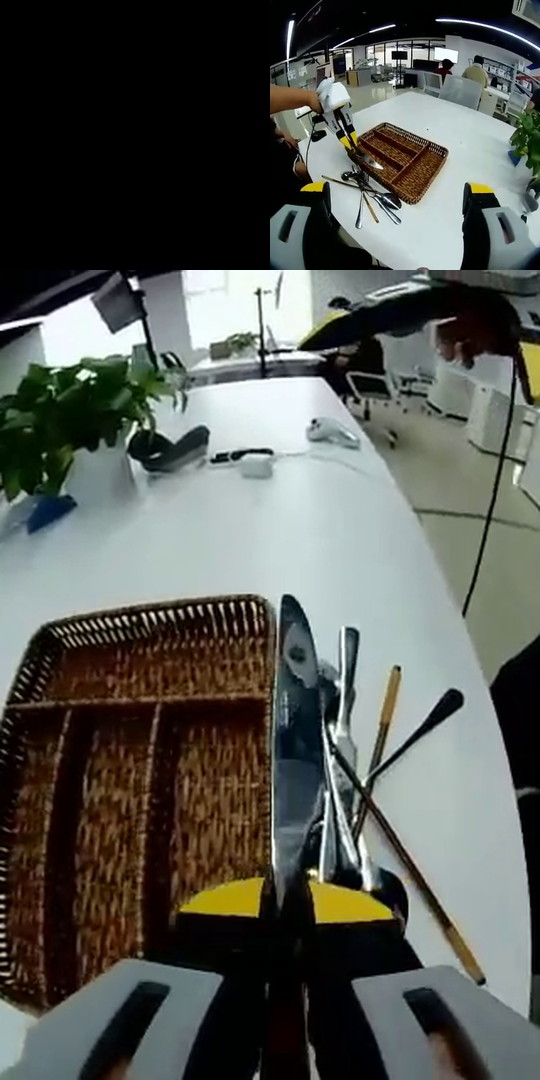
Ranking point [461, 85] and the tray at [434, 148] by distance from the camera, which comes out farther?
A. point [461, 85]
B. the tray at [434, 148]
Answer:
A
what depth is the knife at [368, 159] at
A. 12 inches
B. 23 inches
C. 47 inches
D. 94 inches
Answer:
A
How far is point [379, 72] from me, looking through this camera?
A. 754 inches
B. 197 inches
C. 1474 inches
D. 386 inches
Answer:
B
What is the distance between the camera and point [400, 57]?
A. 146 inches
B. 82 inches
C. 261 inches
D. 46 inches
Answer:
A
